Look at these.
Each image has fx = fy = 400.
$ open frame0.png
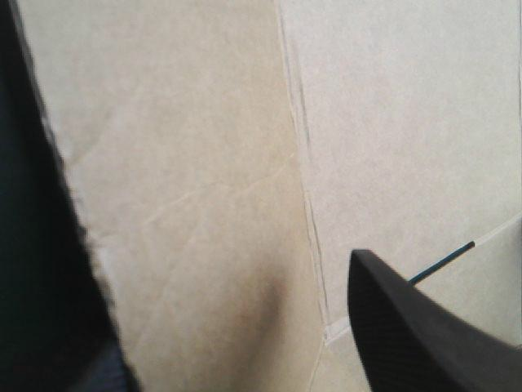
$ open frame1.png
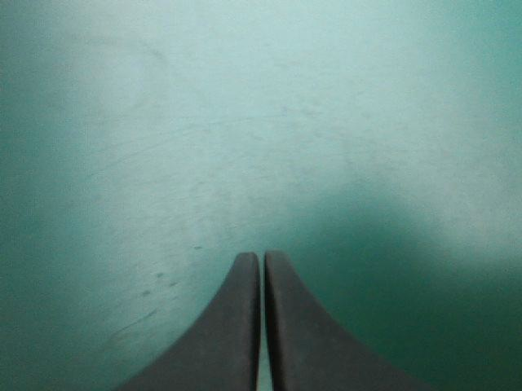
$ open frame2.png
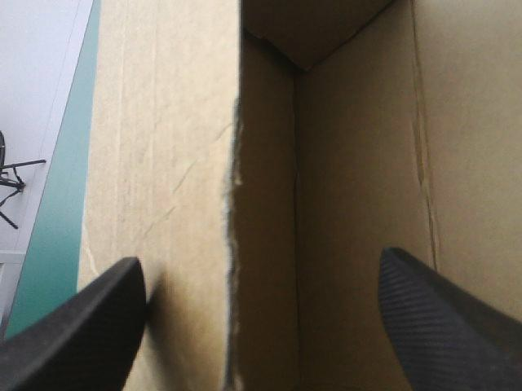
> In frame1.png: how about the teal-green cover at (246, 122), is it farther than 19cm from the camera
Yes
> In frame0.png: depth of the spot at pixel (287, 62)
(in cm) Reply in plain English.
I'd say 14.6cm.
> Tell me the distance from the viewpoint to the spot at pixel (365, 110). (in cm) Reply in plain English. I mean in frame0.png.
The camera is 17.0cm from the spot at pixel (365, 110).
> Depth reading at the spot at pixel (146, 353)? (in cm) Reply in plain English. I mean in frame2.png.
About 12.2cm from the camera.
